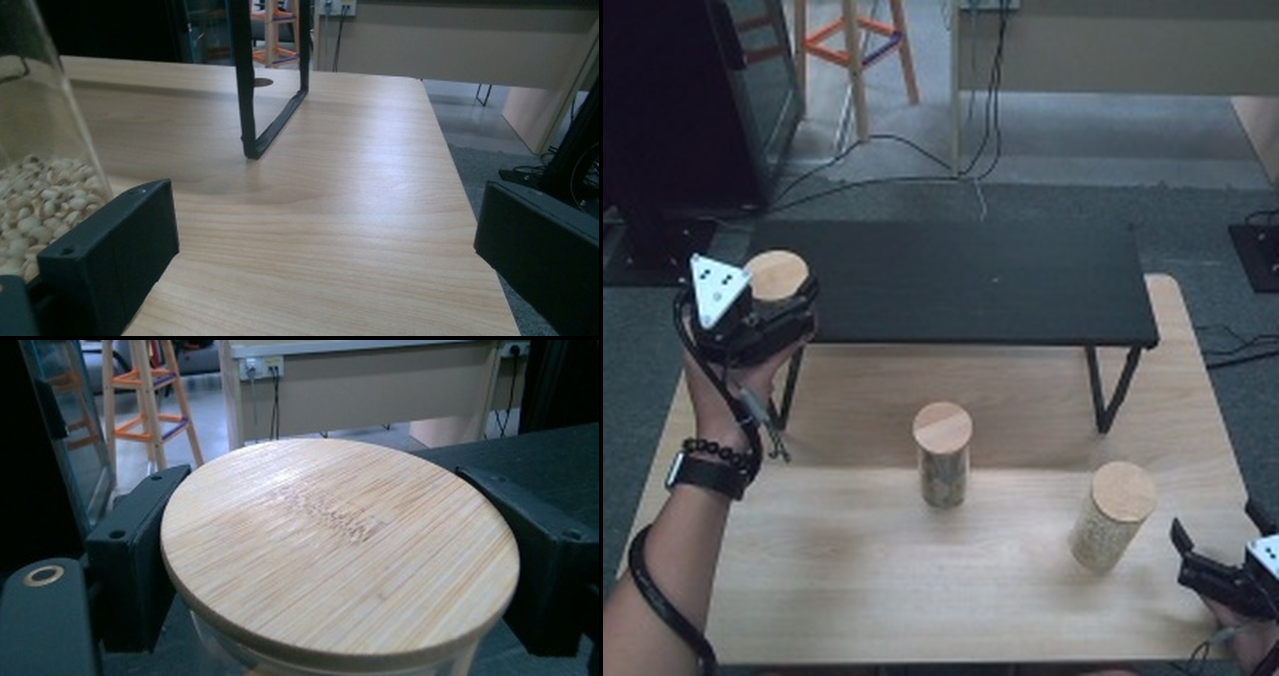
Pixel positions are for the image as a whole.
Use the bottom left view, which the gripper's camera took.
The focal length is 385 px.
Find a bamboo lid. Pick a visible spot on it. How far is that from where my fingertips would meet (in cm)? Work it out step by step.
Where the fingertips would meet: at (318, 490), depth ≈ 11.4 cm
Bamboo lid: at (337, 544), depth ≈ 7.1 cm
Ahead = object depth - fingertip depth = 7.1 - 11.4 = -4.3 cm
Right of the fingertips ≈ 0.0 cm
Down from the fingertips ≈ 0.7 cm
Distance = √(ahead² + right² + down²) = √((-4.3)² + 0.0² + 0.7²) = 4.4 cm
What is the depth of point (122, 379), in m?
1.736
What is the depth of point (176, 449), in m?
2.325
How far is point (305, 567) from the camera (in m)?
0.066
